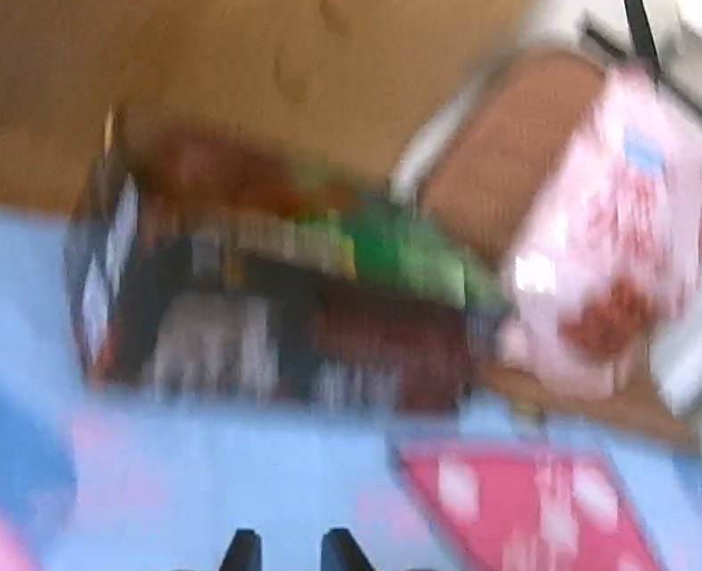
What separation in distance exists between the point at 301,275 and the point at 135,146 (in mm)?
102

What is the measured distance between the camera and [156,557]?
0.672ft

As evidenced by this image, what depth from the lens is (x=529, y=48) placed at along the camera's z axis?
0.447 meters

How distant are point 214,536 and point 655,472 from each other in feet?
1.283

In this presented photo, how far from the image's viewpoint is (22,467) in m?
0.205

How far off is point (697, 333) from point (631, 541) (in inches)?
16.16

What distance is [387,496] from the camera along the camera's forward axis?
0.295 m

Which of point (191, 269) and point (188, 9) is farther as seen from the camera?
point (188, 9)

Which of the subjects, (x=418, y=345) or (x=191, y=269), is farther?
(x=418, y=345)

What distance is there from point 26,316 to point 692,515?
19.09 inches

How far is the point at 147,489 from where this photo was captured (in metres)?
0.228

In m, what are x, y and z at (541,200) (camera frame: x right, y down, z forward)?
(0.139, -0.064, 0.472)

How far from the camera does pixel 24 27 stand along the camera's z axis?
31.5cm

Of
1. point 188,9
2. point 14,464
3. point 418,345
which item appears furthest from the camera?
point 188,9

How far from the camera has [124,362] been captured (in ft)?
0.821

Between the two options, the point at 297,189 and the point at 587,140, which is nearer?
the point at 297,189

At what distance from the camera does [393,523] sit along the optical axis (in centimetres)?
28.1

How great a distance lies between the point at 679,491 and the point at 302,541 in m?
0.373

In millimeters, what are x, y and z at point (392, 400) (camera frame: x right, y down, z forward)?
(21, 58, 335)

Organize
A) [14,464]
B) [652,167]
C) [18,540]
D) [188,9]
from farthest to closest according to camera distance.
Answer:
[652,167] > [188,9] > [14,464] > [18,540]

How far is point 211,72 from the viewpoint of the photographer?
0.381m

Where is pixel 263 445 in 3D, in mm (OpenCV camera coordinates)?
(-38, 69, 280)

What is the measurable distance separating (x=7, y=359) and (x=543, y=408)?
35.0 centimetres
